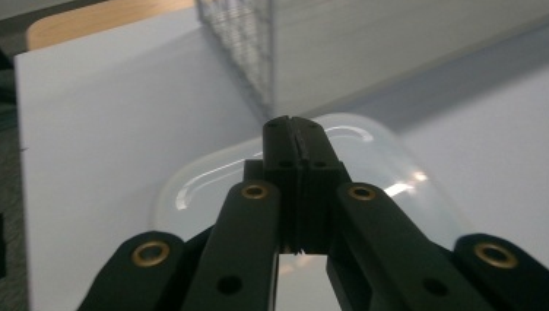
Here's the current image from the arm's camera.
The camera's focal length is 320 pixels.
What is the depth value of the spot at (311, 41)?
11.0in from the camera.
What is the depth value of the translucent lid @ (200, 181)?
8.6in from the camera.
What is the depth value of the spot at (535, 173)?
8.7in from the camera.
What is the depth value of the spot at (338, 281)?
3.1in from the camera.
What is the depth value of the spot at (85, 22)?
14.6in from the camera.
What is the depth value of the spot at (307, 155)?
3.7in from the camera.
